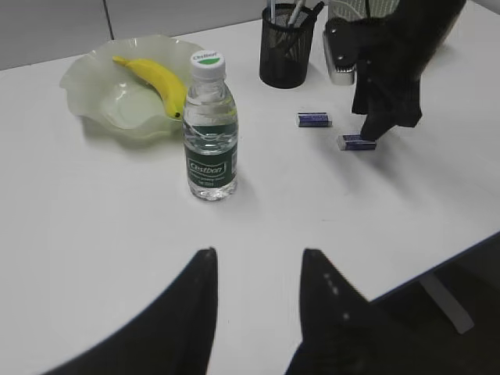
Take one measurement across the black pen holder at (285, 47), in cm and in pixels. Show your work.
Actual span ≈ 7.4 cm
Edges: (261, 44), (310, 47)
Apparent span = √((310 − 261)² + (47 − 44)²) = 49 px
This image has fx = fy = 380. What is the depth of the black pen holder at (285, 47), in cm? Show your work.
Distance = focal length × actual span ÷ apparent span = 380 × 7.4 ÷ 49 = 57.4 cm
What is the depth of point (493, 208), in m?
0.461
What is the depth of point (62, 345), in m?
0.335
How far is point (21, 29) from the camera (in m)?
0.581
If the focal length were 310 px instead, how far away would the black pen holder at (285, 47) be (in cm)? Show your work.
Distance = focal length × actual span ÷ apparent span = 310 × 7.4 ÷ 49 = 46.8 cm
